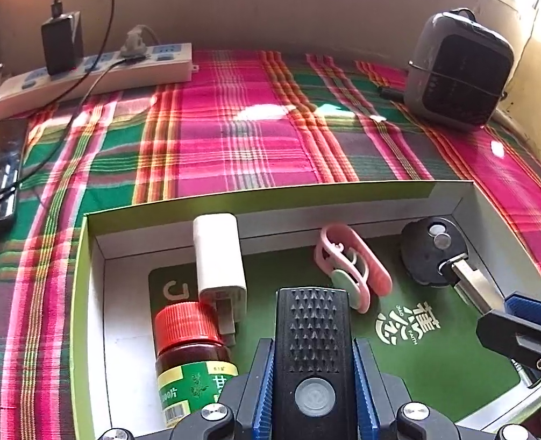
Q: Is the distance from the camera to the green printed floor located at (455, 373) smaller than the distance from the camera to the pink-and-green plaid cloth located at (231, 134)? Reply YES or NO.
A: YES
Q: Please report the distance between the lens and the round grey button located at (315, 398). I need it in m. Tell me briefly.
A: 0.094 metres from the camera.
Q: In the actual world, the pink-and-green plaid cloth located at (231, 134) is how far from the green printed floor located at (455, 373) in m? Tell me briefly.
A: 0.228 metres
